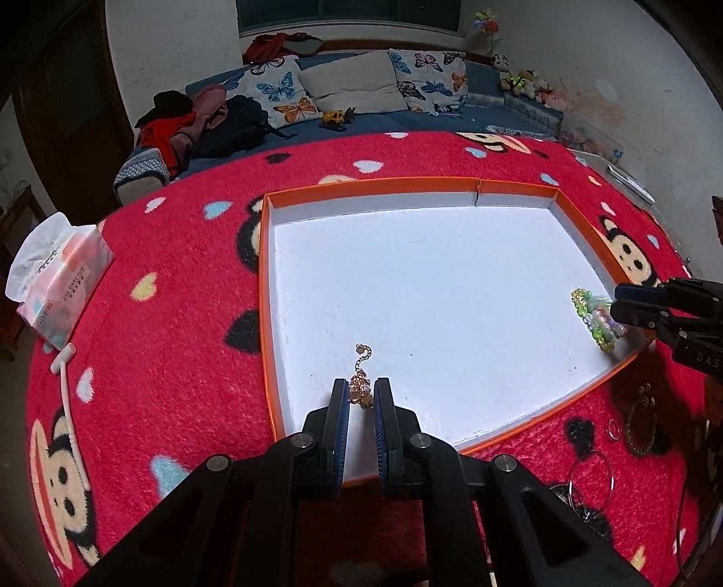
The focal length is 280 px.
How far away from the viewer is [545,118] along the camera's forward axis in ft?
4.156

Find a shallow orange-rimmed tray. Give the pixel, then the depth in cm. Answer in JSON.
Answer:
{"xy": [407, 183], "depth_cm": 20.5}

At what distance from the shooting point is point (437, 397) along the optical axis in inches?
5.65

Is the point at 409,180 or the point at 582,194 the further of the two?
the point at 582,194

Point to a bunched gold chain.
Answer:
(360, 361)

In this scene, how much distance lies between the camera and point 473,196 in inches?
8.85

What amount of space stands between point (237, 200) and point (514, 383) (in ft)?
0.929

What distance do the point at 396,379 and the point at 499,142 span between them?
421 millimetres

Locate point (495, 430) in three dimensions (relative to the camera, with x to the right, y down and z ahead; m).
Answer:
(0.074, 0.065, 0.132)

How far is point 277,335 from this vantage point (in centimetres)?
15.3

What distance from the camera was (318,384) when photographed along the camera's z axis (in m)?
0.145

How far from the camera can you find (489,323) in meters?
0.169

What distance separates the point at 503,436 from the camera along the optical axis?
125 millimetres

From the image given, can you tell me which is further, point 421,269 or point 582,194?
point 582,194

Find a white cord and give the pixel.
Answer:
(65, 399)

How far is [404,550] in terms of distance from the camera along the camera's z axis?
0.330 feet

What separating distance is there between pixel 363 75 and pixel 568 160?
1.428 meters

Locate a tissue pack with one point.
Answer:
(63,289)

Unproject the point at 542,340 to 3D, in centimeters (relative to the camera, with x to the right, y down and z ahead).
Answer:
(12.5, 1.8, 16.3)

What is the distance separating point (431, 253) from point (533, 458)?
0.156 metres

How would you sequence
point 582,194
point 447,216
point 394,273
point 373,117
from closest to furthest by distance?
point 394,273 → point 447,216 → point 582,194 → point 373,117
